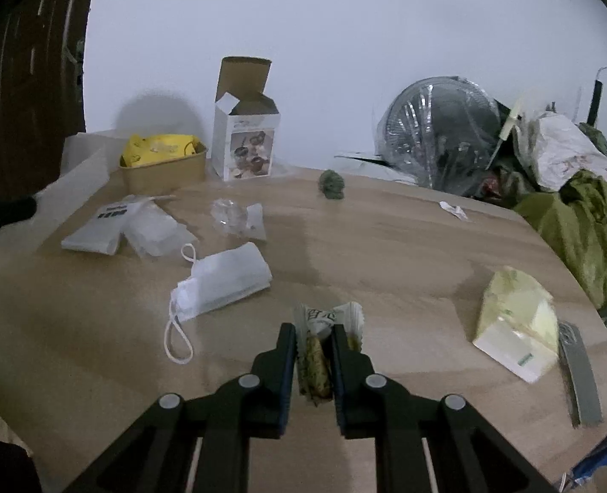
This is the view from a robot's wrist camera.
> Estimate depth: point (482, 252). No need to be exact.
About 0.35 meters.
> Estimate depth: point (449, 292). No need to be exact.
About 0.27 meters.
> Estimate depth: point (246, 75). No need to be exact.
About 0.38 meters.
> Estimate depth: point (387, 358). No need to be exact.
About 0.20 meters.
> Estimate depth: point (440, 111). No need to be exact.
About 0.58 meters.
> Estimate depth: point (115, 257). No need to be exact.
About 0.25 meters.
